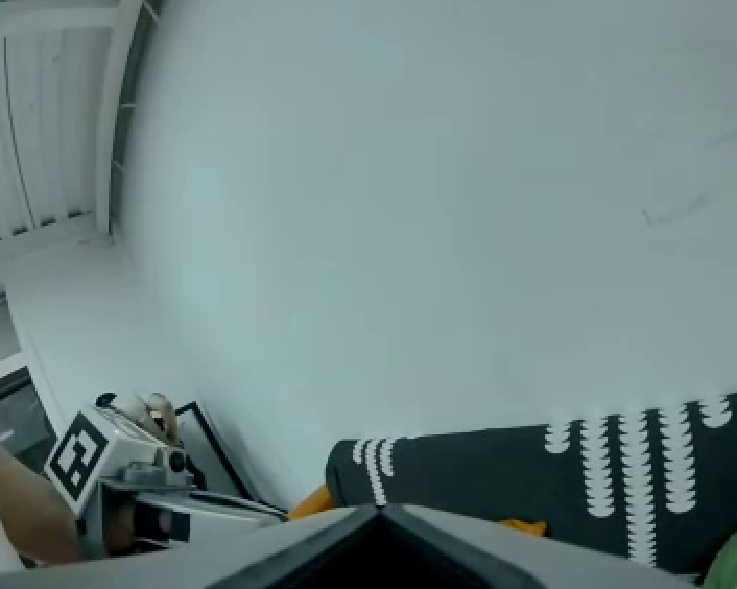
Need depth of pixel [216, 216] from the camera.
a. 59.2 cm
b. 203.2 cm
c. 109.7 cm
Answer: c. 109.7 cm
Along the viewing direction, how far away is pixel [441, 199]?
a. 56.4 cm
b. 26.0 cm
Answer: a. 56.4 cm
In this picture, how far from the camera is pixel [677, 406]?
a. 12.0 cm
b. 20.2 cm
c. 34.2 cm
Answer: c. 34.2 cm
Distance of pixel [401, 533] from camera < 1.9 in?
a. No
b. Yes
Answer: a. No
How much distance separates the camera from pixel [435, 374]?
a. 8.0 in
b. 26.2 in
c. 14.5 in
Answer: b. 26.2 in
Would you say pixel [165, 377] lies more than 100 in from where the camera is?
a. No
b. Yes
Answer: a. No
